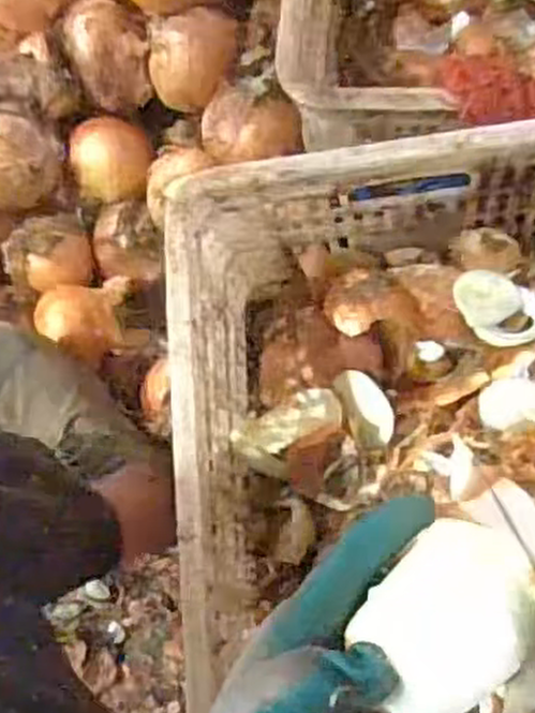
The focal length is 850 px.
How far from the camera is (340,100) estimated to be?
0.664m

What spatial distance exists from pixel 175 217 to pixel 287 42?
0.557 feet

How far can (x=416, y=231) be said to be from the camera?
0.724 m

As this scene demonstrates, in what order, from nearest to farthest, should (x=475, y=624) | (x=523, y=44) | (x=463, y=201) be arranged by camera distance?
1. (x=475, y=624)
2. (x=463, y=201)
3. (x=523, y=44)

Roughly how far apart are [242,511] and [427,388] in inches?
7.48

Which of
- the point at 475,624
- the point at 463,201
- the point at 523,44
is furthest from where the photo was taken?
the point at 523,44

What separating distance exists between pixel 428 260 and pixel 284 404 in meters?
0.176

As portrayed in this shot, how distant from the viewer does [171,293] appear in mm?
626

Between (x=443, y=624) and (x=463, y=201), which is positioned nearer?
(x=443, y=624)

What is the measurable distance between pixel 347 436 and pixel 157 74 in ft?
1.336

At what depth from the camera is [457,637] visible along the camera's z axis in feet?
1.110

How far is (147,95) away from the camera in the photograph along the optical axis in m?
0.859

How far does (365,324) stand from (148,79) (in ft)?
1.105

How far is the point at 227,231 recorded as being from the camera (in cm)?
71.5

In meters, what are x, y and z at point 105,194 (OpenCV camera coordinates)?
(-0.159, -0.157, 0.864)

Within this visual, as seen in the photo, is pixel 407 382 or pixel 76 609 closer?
pixel 407 382

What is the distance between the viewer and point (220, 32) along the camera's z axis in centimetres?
83.3

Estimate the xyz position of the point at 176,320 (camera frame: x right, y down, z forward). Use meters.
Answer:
(-0.066, -0.025, 0.621)

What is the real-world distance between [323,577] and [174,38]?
1.984ft

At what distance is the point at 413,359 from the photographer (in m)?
0.711

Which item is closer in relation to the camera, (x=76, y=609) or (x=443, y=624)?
(x=443, y=624)

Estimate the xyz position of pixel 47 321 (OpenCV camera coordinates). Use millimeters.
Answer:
(-217, -33, 850)

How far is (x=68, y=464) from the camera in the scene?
0.775m
